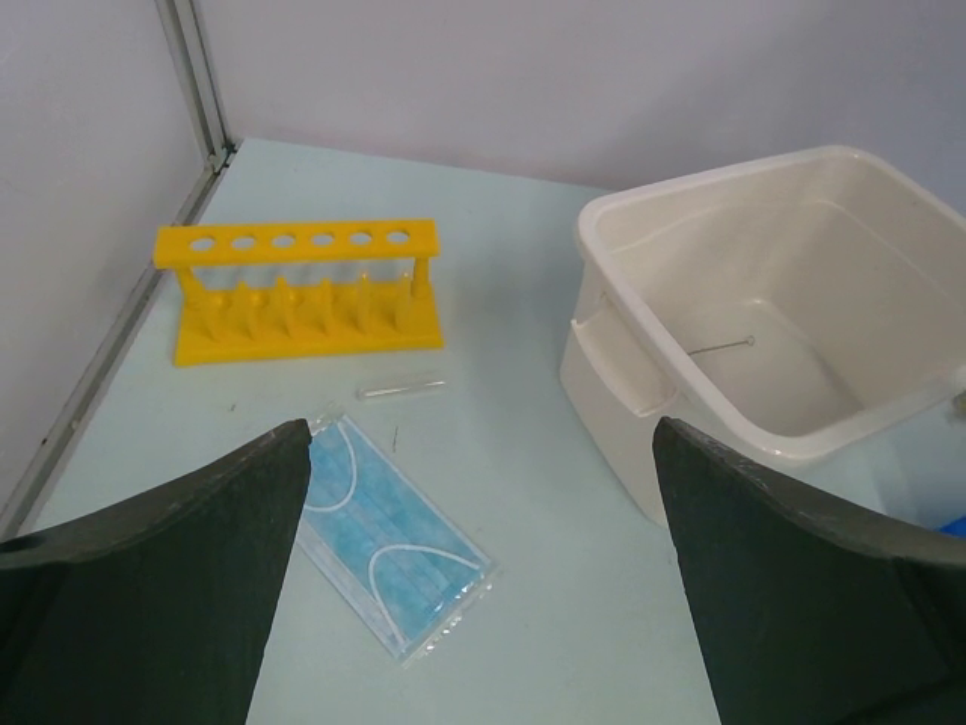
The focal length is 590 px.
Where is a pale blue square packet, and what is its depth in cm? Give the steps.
Position in the image: (408, 570)
Endpoints: (332, 580), (419, 493)
Size in the image = √((419 − 332)² + (580 − 493)²) = 123 px
Physical size ≈ 9.1 cm
Distance = focal length × physical size ÷ size in the image = 590 × 9.1 ÷ 123 = 43.7 cm
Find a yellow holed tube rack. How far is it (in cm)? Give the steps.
Position in the image: (364, 316)
Endpoints: (183, 295), (430, 284)
Size in the image = √((430 − 183)² + (295 − 284)²) = 247 px
Physical size ≈ 21.7 cm
Distance = focal length × physical size ÷ size in the image = 590 × 21.7 ÷ 247 = 51.8 cm
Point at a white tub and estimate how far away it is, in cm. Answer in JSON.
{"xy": [817, 256], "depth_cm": 58.4}
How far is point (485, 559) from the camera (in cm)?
44.4
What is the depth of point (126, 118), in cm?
55.5
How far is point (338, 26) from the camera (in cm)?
60.6
